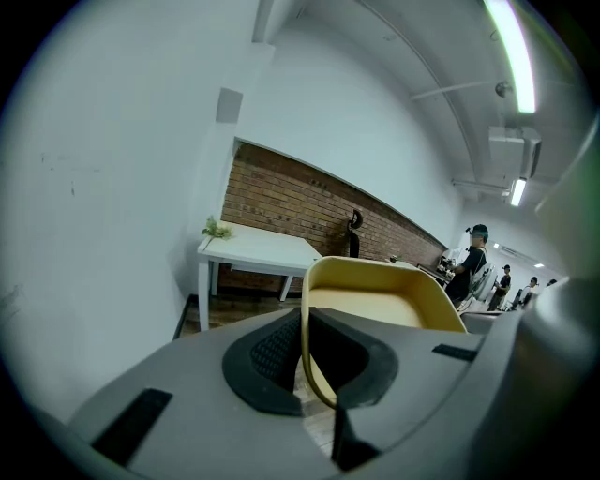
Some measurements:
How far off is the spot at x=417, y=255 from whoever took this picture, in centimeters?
About 253.9 cm from the camera.

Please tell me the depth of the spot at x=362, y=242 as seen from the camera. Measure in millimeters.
Around 1779 mm.

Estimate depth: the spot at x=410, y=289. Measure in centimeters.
15.2 cm, roughly.

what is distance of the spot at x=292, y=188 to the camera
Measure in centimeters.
Estimated at 125.6 cm.

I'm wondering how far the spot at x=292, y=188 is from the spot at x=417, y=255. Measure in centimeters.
About 299.9 cm.

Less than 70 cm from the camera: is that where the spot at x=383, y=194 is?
no

